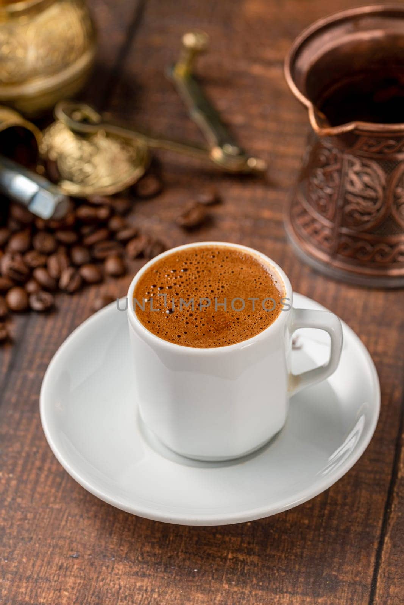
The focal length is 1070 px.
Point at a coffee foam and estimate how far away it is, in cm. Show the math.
Location: (211, 287)
Opposite edges: (133, 301), (284, 293)
Apparent size = √((284 - 133)² + (301 - 293)²) = 151 px
True size ≈ 5.3 cm
Distance = focal length × true size / apparent size = 1070 × 5.3 / 151 = 37.6 cm
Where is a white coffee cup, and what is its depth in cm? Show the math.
Location: (223, 379)
Opposite edges: (140, 412), (342, 330)
Apparent size = √((342 - 140)² + (412 - 330)²) = 218 px
True size ≈ 7.4 cm
Distance = focal length × true size / apparent size = 1070 × 7.4 / 218 = 36.3 cm
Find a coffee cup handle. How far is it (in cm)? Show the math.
Location: (336, 345)
Opposite edges: (310, 385), (322, 311)
Apparent size = √((322 - 310)² + (385 - 311)²) = 75 px
True size ≈ 2.6 cm
Distance = focal length × true size / apparent size = 1070 × 2.6 / 75 = 37.1 cm
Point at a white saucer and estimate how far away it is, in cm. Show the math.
Location: (183, 483)
Opposite edges: (43, 425), (367, 439)
Apparent size = √((367 - 43)² + (439 - 425)²) = 324 px
True size ≈ 11.6 cm
Distance = focal length × true size / apparent size = 1070 × 11.6 / 324 = 38.3 cm
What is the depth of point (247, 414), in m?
0.37
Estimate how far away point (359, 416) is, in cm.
38.4
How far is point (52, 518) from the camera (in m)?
0.39
